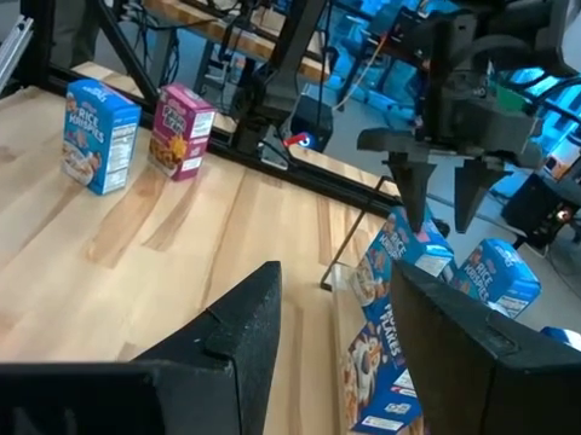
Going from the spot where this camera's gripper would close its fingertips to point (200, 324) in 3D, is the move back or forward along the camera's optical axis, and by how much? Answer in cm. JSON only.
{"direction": "back", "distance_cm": 3.9}

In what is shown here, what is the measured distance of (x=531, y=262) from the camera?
297.1 centimetres

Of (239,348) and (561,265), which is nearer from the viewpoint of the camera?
(239,348)

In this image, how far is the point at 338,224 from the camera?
681mm

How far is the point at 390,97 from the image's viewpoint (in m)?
4.285

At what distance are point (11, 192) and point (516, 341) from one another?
53.5 cm

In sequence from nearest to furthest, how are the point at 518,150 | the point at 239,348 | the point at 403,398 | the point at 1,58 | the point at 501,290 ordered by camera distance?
the point at 239,348, the point at 403,398, the point at 518,150, the point at 501,290, the point at 1,58

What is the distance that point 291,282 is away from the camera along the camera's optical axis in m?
0.518

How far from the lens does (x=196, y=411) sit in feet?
0.144

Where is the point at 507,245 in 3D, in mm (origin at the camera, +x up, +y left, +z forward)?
(-33, -250, 441)

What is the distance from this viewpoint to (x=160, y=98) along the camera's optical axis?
0.565 metres

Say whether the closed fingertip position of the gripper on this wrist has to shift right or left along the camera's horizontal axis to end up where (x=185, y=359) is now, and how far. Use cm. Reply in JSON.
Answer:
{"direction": "left", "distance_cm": 3.0}

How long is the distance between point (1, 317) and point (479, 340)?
15.77 inches

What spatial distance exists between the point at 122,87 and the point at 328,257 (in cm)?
53.3

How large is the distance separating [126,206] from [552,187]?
357.7 centimetres

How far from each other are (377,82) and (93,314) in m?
4.301

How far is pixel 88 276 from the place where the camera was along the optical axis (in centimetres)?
41.0

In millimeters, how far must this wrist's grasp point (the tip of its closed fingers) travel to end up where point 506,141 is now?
285

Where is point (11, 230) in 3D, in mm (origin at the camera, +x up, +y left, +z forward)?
(-13, 290, 419)

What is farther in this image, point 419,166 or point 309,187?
point 309,187

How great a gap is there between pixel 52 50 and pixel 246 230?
0.450 m

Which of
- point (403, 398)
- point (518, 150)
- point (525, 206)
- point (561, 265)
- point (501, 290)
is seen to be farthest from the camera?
point (525, 206)

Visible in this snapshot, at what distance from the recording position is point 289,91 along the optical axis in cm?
64.4

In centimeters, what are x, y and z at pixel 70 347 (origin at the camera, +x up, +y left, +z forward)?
(-11.2, 18.9, 34.5)

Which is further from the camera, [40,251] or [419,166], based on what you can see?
[40,251]

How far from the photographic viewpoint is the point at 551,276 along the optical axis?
2.917 meters

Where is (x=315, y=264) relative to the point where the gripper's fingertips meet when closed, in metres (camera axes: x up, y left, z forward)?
(-0.049, -0.021, 0.459)
